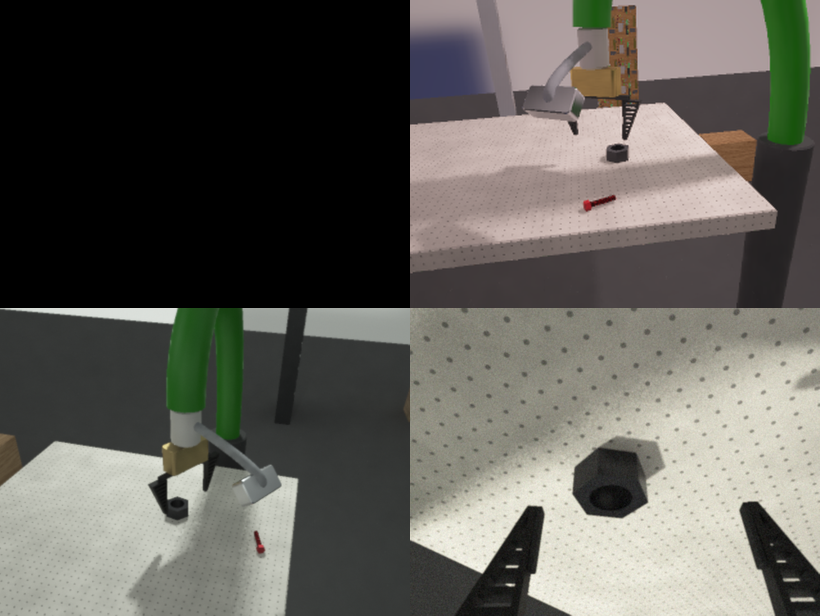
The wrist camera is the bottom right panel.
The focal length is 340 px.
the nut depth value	178 millimeters.
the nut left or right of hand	Left.
